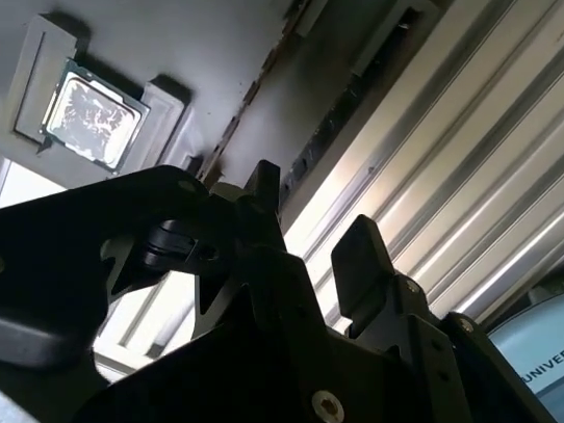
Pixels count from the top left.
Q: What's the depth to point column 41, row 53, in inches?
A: 6.8 in.
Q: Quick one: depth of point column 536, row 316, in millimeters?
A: The depth is 209 mm.
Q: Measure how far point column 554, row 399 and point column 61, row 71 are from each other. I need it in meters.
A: ~0.312 m
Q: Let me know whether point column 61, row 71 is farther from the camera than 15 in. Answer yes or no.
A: no
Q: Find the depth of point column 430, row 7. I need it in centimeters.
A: 14.6 cm from the camera.
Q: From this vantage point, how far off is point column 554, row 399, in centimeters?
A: Approximately 23.5 cm.
